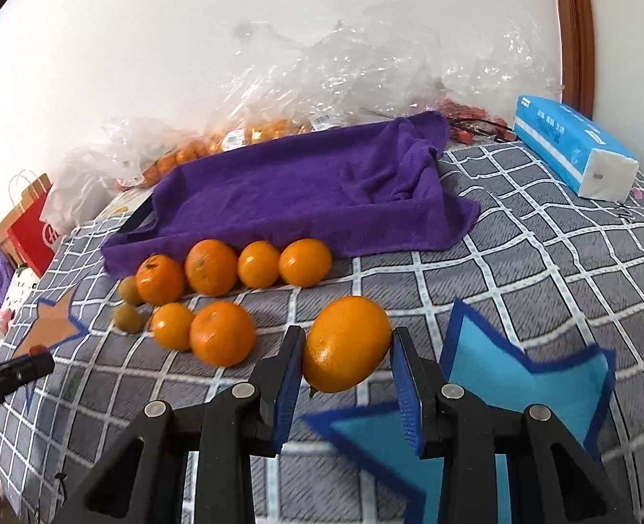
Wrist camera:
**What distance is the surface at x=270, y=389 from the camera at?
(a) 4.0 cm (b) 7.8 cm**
b

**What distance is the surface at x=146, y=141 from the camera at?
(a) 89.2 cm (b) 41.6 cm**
b

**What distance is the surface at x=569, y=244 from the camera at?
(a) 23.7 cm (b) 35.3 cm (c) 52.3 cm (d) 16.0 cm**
d

